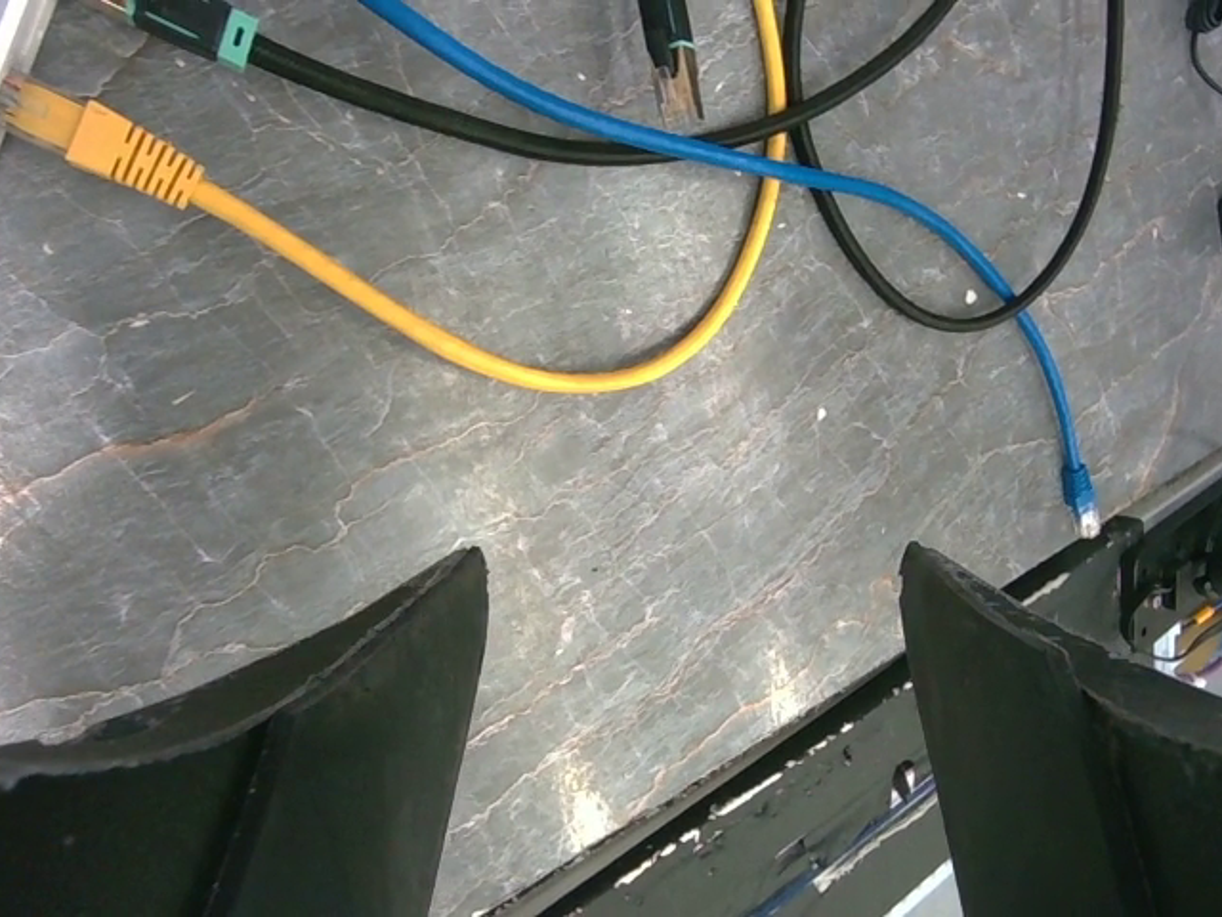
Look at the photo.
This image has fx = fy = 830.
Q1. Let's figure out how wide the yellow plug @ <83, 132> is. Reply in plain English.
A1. To grasp the yellow plug @ <83, 132>, the gripper must open about 1.3 centimetres.

